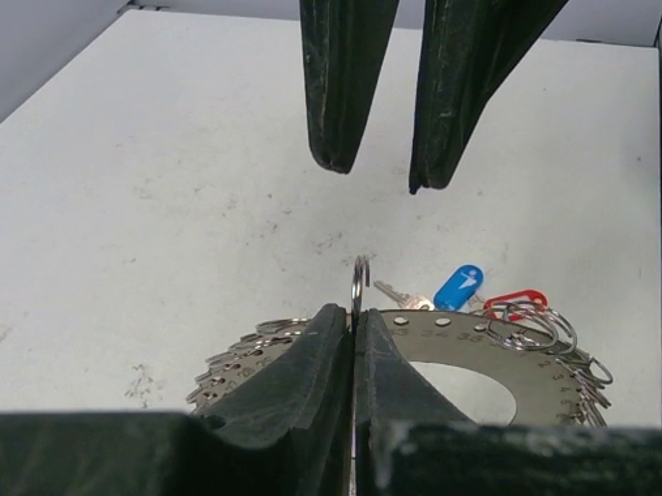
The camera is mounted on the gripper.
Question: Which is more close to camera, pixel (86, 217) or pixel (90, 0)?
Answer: pixel (86, 217)

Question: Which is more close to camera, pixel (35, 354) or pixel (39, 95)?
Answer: pixel (35, 354)

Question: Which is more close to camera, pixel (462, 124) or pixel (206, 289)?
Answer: pixel (462, 124)

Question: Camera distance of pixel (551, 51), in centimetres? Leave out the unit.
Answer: 62.6

